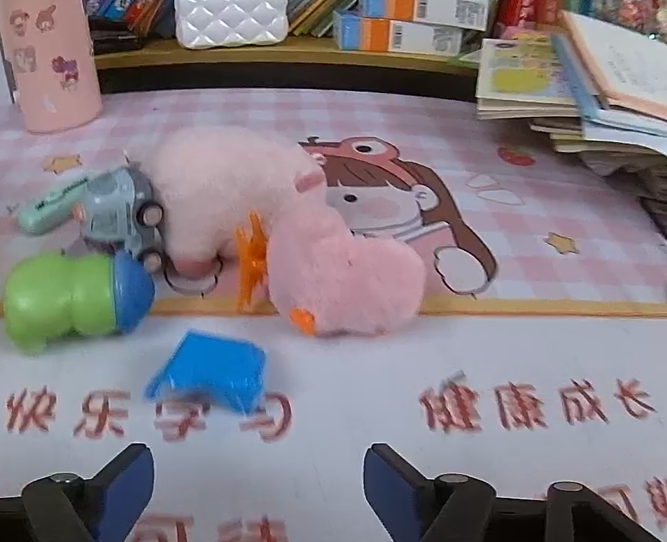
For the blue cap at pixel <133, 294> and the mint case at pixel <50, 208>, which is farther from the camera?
The mint case

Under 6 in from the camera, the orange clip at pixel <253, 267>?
No

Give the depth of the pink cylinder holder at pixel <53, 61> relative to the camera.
About 16.7 in

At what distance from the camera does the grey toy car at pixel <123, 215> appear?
About 10.1 in

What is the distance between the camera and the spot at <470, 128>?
About 20.4 in

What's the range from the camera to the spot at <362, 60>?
About 22.7 in

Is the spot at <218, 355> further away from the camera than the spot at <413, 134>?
No

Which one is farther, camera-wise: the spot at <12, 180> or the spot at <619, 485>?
The spot at <12, 180>

